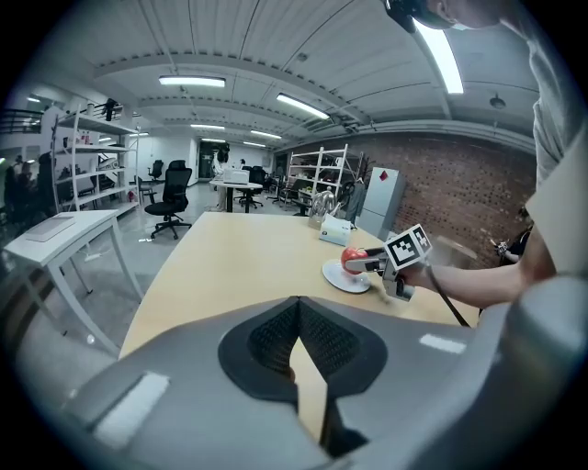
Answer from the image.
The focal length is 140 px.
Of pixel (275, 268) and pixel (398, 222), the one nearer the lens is pixel (275, 268).
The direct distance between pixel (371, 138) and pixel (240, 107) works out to 11.5 feet.
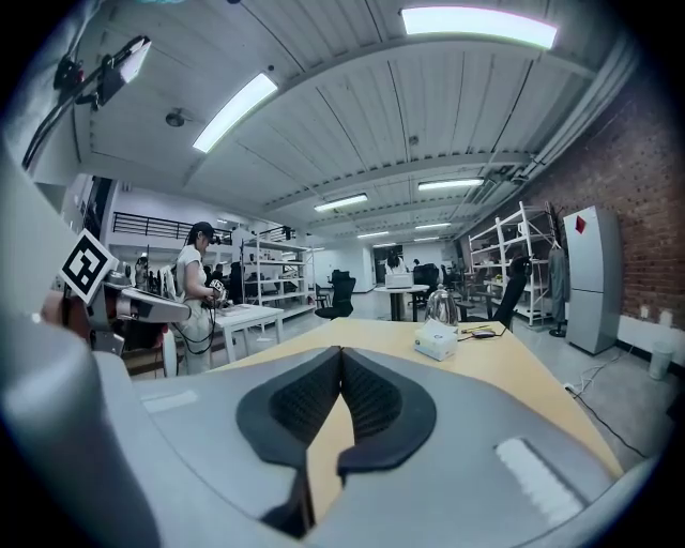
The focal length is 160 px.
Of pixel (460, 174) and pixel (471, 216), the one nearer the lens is pixel (460, 174).
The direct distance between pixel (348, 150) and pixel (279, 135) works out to 3.2 feet.
